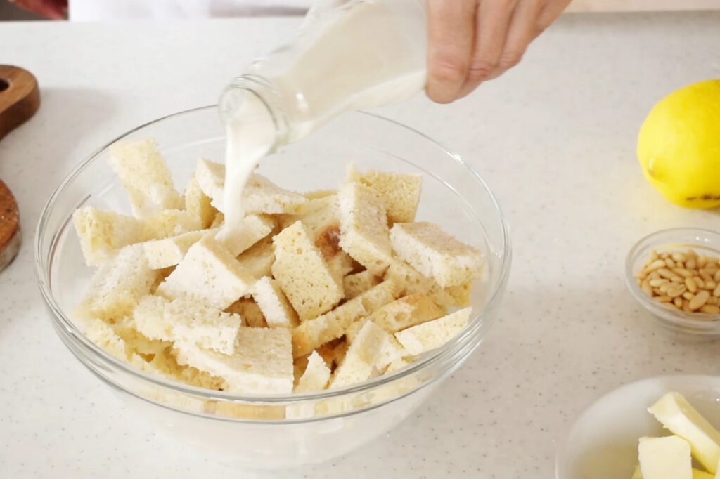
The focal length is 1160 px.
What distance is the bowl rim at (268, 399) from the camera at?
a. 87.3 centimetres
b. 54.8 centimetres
b.
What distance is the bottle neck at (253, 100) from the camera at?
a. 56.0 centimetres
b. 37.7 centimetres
a.
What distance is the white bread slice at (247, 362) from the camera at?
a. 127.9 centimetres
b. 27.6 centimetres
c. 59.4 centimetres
c.
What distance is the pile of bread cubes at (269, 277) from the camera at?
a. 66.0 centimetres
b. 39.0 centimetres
a.
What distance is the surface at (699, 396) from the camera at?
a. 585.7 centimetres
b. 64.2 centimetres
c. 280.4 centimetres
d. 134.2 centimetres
b.
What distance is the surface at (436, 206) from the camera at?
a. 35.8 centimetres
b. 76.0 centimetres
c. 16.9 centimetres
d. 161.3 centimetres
b.
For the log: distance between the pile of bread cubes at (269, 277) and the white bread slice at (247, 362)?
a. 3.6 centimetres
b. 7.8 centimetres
b.
